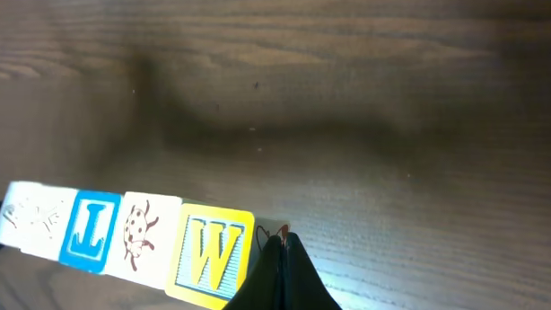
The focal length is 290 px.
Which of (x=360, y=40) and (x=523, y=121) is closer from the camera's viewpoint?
(x=523, y=121)

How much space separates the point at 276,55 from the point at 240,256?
183 millimetres

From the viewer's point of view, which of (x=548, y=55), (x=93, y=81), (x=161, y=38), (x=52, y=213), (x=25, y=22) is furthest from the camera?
(x=25, y=22)

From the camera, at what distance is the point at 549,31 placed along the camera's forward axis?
16.8cm

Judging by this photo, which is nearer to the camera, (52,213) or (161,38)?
(52,213)

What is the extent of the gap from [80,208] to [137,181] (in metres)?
0.148

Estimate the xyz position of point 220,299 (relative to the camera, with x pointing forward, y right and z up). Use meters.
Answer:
(0.084, -0.016, -0.042)

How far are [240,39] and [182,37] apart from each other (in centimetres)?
6.2

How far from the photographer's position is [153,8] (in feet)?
0.946

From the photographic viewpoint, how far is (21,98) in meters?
0.349

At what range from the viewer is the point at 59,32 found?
340 millimetres

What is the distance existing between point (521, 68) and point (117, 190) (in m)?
0.323

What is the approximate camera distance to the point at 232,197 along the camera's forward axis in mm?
228

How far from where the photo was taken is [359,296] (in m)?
0.186

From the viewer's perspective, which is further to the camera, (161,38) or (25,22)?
(25,22)

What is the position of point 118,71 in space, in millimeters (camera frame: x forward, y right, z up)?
(294, -161, 85)

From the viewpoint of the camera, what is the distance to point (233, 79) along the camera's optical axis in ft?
0.795

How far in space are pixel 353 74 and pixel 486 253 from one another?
13.8 cm

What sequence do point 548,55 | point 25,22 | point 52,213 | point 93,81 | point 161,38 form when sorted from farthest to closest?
point 25,22 → point 93,81 → point 161,38 → point 548,55 → point 52,213

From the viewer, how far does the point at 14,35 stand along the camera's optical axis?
0.373 meters

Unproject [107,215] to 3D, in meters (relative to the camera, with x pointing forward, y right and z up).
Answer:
(0.113, -0.066, -0.024)

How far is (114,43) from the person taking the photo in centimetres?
30.2

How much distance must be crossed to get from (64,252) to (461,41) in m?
0.243
